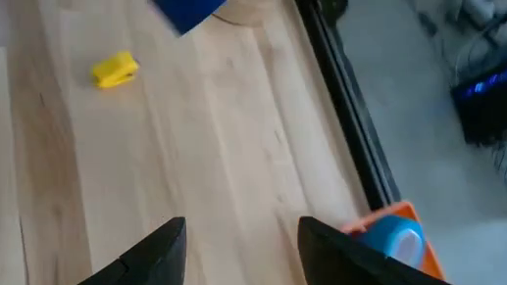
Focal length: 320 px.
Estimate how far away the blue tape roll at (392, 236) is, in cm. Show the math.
Physical span ≈ 5.5 cm
Edges: (373, 225), (424, 248)
Span in the image = √((424 - 373)² + (248 - 225)²) = 56 px
Depth = focal length · physical span / span in the image = 320 · 5.5 / 56 = 31.4 cm
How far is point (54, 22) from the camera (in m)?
0.29
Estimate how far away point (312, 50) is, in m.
0.44
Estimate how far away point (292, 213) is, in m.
0.34
